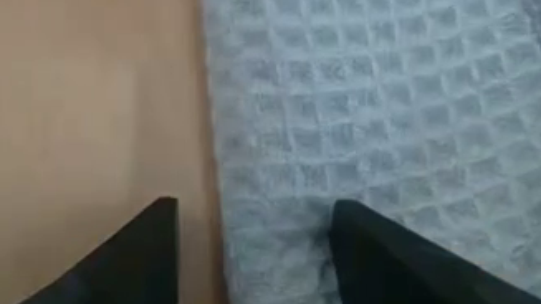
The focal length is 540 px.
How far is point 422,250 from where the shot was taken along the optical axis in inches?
3.37

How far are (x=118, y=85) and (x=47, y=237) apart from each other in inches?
1.35

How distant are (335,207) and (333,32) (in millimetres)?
40

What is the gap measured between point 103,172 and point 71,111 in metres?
0.01

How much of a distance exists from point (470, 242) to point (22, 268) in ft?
0.31

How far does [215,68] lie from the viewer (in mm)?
114

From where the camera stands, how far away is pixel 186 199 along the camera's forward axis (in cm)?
11.0

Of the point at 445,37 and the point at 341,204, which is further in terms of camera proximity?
the point at 445,37

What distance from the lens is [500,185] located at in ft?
0.41

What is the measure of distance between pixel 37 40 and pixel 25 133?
2.0 cm

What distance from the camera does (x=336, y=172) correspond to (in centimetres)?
11.5

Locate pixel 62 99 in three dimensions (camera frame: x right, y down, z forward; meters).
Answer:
(-0.043, -0.011, 0.106)

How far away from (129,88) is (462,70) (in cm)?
7.6

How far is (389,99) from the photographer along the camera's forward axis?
0.401 feet

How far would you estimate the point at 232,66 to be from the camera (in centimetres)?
11.3

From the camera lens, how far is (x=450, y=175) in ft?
0.41

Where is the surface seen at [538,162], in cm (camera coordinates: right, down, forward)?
(6.0, 0.2, 13.0)

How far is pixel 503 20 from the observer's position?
13.5 centimetres

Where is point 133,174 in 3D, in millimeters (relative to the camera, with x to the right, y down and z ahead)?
(-28, 5, 108)

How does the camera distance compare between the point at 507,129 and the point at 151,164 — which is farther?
the point at 507,129
